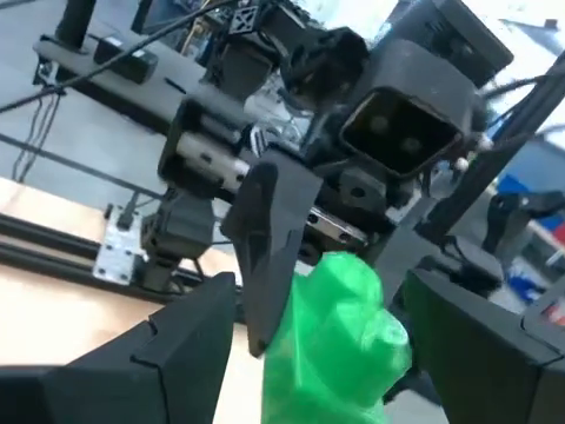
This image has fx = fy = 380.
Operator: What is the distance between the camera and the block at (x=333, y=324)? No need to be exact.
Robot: 4 inches
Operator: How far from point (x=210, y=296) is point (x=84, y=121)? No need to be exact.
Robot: 113 inches
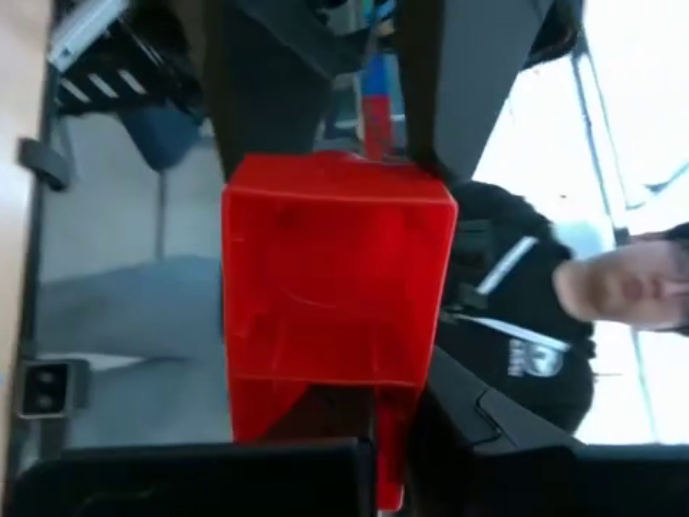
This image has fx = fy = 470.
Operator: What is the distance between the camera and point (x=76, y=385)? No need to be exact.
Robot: 14 inches
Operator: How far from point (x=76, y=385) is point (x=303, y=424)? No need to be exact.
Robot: 15 inches
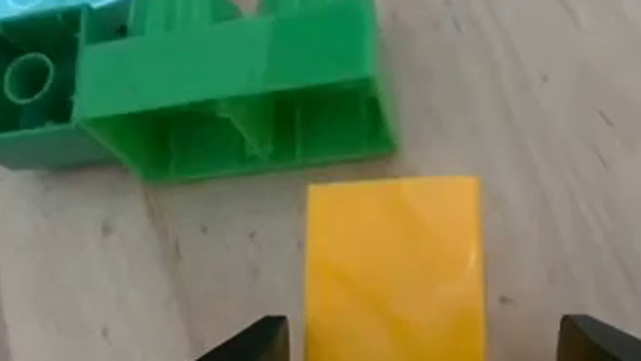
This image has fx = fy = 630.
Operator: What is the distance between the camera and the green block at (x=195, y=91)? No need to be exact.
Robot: 5 inches
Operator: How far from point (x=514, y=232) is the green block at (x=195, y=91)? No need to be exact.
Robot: 3 inches
